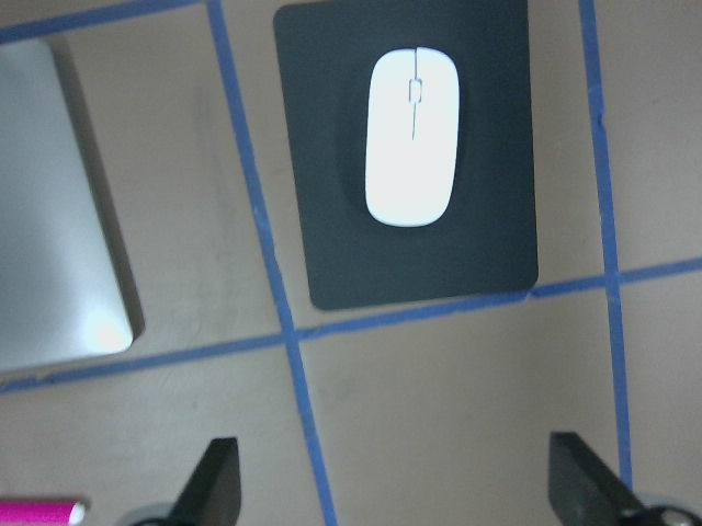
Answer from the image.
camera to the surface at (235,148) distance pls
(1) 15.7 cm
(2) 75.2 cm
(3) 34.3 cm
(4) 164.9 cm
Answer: 3
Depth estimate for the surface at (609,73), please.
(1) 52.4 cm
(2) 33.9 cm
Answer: 2
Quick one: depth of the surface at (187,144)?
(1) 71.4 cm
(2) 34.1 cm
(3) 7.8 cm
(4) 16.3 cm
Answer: 2
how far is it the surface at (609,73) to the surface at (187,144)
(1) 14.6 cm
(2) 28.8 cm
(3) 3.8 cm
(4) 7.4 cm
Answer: 2
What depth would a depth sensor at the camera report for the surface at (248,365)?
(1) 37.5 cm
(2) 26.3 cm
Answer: 1
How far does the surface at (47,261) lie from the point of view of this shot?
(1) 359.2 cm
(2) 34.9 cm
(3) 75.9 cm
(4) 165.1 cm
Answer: 2
